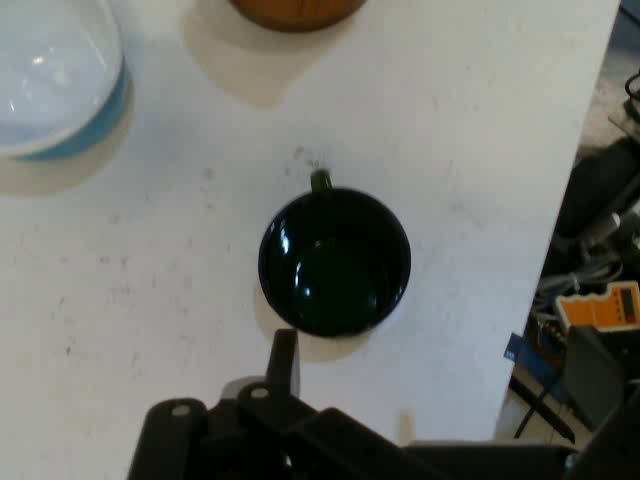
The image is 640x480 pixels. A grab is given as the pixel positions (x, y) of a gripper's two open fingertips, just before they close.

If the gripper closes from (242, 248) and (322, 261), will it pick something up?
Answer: Yes

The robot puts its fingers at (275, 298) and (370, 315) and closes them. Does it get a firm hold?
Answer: No

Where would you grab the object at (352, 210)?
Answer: [[323, 270], [330, 172]]

